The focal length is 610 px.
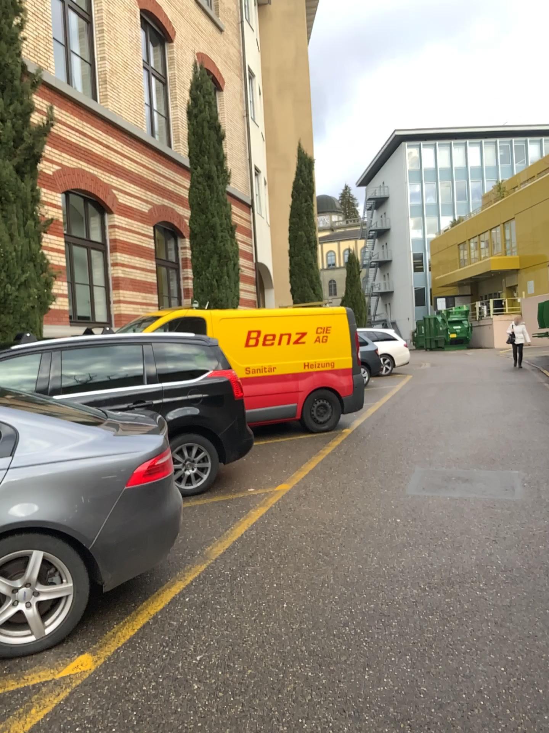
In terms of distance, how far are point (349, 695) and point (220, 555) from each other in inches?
66.4

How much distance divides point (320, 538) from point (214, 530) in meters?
0.83

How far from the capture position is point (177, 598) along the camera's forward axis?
11.6ft

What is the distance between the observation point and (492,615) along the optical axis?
3.22 m

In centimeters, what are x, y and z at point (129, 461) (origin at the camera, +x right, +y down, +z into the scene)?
(-80, 57, 340)

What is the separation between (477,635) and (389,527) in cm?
142

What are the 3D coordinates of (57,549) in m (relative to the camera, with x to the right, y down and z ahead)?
(-1.12, 0.99, 3.18)

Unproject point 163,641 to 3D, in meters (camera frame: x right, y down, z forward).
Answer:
(-0.55, 1.41, 3.07)

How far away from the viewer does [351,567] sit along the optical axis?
385cm

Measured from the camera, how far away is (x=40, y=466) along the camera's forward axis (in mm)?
3131

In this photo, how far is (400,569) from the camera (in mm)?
3779

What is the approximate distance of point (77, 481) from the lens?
3205 mm

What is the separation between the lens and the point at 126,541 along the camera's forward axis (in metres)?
3.37

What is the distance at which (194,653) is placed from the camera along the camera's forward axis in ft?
9.69

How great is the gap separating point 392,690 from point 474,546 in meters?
1.68

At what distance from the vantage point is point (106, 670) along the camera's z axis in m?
2.85
